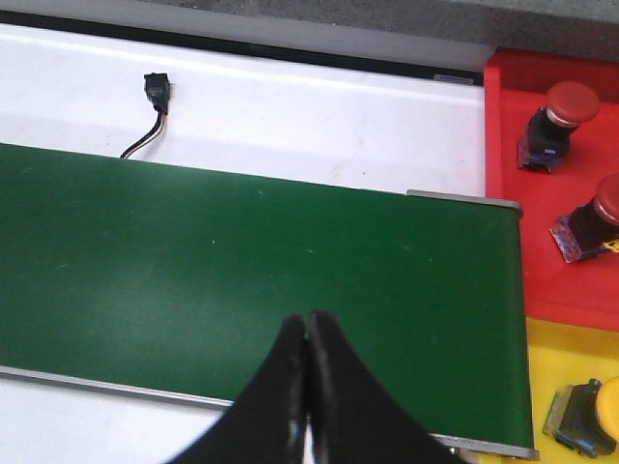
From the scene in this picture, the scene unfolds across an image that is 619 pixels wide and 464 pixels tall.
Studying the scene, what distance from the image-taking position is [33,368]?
0.897 ft

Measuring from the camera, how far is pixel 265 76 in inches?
18.35

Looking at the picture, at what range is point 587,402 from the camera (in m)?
0.29

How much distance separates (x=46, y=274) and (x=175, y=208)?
0.09 meters

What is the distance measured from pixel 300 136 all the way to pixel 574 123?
8.60 inches

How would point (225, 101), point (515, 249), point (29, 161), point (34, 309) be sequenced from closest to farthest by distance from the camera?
point (34, 309) → point (515, 249) → point (29, 161) → point (225, 101)

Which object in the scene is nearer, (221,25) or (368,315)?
(368,315)

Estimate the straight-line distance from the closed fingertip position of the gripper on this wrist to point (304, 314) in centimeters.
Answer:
17.5

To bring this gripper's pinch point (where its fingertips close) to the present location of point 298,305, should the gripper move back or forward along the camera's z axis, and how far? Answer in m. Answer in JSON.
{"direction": "forward", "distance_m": 0.176}

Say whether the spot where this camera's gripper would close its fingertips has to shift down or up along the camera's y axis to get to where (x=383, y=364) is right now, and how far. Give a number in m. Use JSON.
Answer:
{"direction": "down", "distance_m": 0.052}

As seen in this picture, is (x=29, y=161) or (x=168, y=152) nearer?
(x=29, y=161)

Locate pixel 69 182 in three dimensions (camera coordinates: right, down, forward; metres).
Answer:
(-0.161, -0.027, 0.327)

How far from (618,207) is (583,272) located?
0.250 feet

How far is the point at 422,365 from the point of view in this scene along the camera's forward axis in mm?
278

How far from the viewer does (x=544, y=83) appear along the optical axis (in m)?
0.44

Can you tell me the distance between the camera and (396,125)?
441 millimetres

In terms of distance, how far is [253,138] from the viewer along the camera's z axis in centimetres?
43.2

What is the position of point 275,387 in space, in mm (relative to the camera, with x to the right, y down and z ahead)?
(-5, 28, 80)

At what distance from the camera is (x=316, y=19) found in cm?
41.6

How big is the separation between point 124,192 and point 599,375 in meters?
0.35

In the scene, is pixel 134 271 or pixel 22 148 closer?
pixel 134 271

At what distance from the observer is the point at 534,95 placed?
454 mm

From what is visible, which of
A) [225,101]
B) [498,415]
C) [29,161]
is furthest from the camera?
[225,101]

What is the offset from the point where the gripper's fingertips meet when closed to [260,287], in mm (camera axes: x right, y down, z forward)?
(-31, 9, 180)

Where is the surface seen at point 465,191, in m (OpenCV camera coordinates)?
(0.136, -0.025, 0.409)

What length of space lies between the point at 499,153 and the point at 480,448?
0.754 ft

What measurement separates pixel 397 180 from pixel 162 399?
0.25 meters
